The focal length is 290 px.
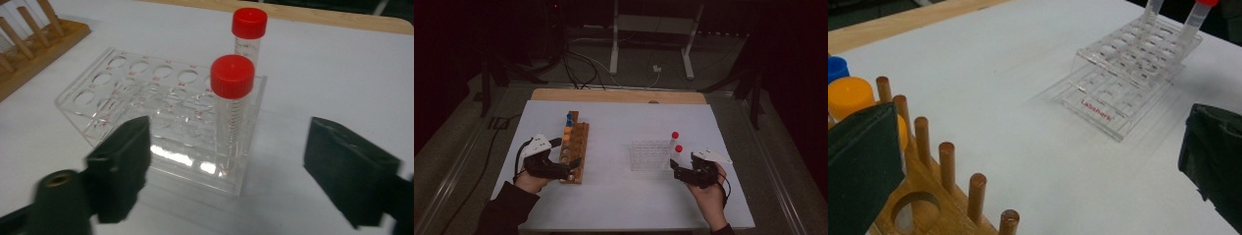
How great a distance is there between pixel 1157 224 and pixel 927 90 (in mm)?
264

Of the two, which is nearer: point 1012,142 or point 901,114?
point 901,114

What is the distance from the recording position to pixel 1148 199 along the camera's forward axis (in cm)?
27.0

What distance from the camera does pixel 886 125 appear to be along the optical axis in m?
0.075

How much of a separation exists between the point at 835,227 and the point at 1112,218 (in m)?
0.228

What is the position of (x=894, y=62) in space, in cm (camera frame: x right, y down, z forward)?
(-17.7, -6.9, 35.1)

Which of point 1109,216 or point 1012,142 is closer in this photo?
point 1109,216

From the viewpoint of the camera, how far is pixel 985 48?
40.3 cm

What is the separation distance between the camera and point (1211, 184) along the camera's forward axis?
0.079 metres

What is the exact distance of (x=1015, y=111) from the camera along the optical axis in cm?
32.4

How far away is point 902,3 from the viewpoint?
1.727m

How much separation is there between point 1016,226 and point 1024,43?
1.045 ft

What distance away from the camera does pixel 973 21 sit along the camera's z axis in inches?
17.90

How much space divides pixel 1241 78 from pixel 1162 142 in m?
0.223

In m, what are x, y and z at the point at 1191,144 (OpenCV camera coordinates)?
(0.043, 0.007, 0.084)

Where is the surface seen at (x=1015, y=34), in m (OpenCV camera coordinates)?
(-0.032, -0.129, 0.446)

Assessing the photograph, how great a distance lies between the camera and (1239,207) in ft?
0.238

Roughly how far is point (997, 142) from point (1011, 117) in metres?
0.039

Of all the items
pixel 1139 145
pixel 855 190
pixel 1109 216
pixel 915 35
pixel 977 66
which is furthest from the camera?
pixel 915 35

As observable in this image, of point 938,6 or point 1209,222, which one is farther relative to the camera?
point 938,6

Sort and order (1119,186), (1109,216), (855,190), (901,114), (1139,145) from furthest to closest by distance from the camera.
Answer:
1. (1139,145)
2. (1119,186)
3. (1109,216)
4. (901,114)
5. (855,190)

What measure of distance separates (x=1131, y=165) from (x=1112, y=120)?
0.163 feet

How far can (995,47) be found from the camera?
409 mm
